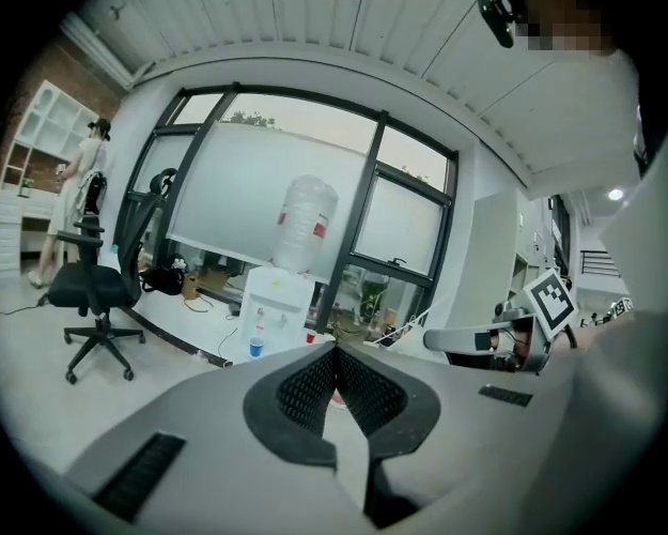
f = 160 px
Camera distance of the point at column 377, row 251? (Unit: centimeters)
Roughly 136.8 cm.

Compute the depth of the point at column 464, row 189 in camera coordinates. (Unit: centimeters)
That's 125.3 cm.

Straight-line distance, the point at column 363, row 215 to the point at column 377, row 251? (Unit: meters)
Best guess: 0.333 m.

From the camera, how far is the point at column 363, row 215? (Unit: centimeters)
Depth: 130.8 cm.

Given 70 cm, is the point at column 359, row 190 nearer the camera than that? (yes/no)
No

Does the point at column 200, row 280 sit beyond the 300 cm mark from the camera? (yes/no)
No

